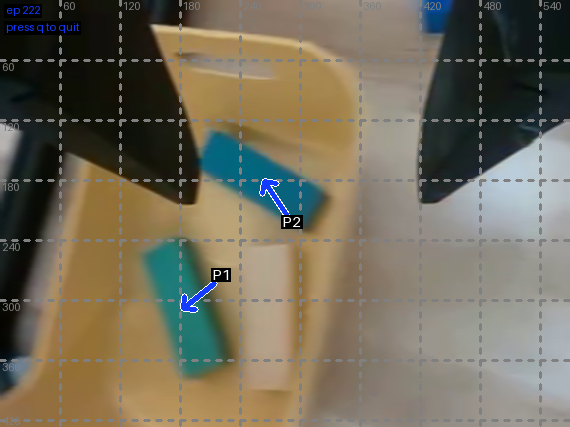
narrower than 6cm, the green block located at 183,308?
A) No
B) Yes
B
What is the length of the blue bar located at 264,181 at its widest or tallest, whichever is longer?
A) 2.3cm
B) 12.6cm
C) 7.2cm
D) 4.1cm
C
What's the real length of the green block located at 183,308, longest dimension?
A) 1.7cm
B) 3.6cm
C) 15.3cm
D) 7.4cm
D
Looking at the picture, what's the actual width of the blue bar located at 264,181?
2.4cm
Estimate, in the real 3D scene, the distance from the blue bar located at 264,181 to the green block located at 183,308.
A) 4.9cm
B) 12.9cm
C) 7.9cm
C
